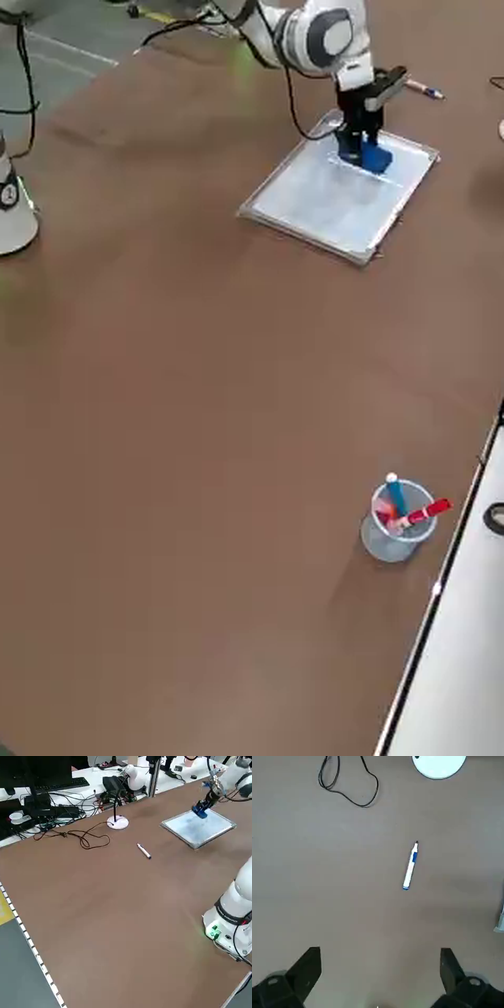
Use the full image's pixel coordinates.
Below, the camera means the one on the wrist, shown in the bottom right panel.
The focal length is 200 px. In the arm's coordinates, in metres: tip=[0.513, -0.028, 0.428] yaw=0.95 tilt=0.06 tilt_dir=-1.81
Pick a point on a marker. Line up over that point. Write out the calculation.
Marker: at (410, 865)
Spot straight below the gripper: (400, 880)
Offset right in the image ~ 0.028 m
Offset up in the image ~ 0.041 m
Image right, in the arm's axes = (cos(yaw), sin(yaw)) = (cos(0.95), sin(0.95)) = (0.582, 0.813)
Image up, in the arm's axes = (-sin(yaw), cos(yaw)) = (-0.813, 0.582)
Move = offset right * image right + offset up * image up = 0.028 * (0.582, 0.813) + 0.041 * (-0.813, 0.582) = (-0.017, 0.047) m
Goal = tip + move = (0.513, -0.028) + (-0.017, 0.047) = (0.496, 0.019) m
Length of the move = sqrt((-0.017)**2 + 0.047**2) = 0.050 m
Already lined up (within 0.02 m)? 0.050 >= 0.02, so no
